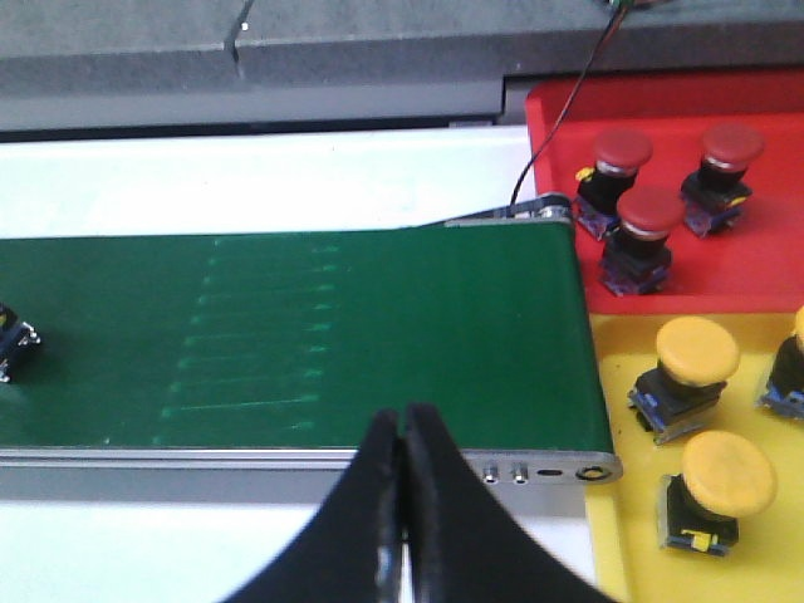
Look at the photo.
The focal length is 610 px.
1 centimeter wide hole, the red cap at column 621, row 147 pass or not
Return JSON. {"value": false}
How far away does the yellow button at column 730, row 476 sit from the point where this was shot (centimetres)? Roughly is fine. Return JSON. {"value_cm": 26}
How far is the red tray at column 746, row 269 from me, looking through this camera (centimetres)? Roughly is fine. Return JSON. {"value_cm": 42}
